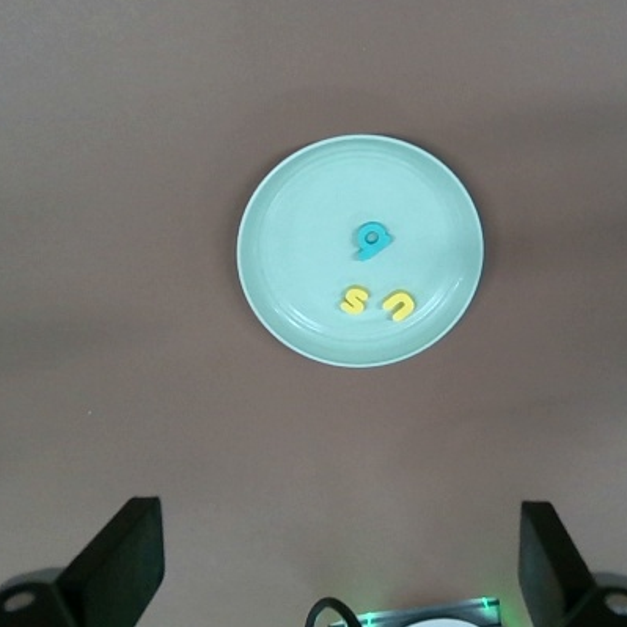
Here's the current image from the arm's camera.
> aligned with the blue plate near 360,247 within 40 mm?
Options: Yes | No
No
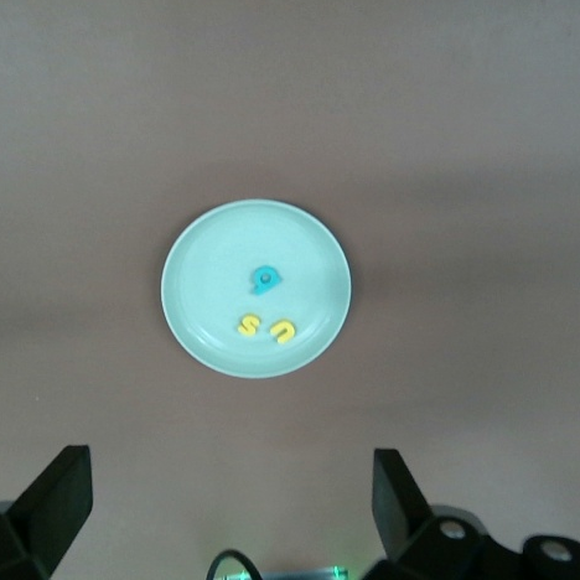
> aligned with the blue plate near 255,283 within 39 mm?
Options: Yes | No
Yes
